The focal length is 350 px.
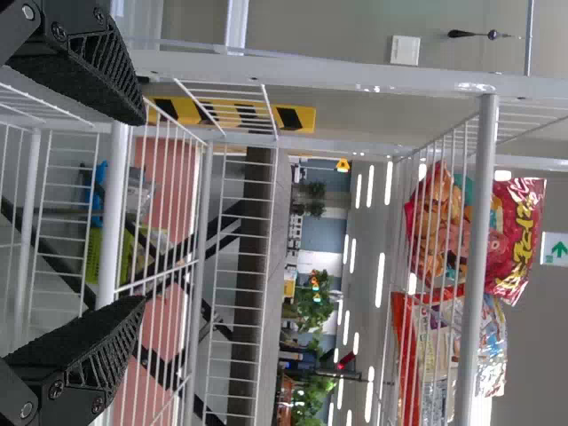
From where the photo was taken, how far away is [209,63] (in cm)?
24.4

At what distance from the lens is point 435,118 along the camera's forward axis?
1474 millimetres

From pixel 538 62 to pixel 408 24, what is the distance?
1.819ft

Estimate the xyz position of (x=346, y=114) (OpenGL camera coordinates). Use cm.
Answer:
(27.3, 40.9, -150.4)

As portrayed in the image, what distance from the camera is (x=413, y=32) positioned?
4.842ft

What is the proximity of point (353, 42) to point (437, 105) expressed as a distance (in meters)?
0.45

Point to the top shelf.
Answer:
[480, 223]

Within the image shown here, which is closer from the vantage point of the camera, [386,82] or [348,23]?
[386,82]

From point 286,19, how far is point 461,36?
749mm

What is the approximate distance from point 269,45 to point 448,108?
2.688 feet

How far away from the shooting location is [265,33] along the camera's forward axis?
60.30 inches

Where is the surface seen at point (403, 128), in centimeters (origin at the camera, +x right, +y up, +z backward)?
(51.3, 34.8, -148.7)

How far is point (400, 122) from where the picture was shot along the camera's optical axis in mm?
1487

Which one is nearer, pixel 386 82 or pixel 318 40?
pixel 386 82

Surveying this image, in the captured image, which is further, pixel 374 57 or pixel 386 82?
pixel 374 57

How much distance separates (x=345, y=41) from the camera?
149.9cm

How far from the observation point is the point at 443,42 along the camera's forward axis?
1467 mm

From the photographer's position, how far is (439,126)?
4.831 ft
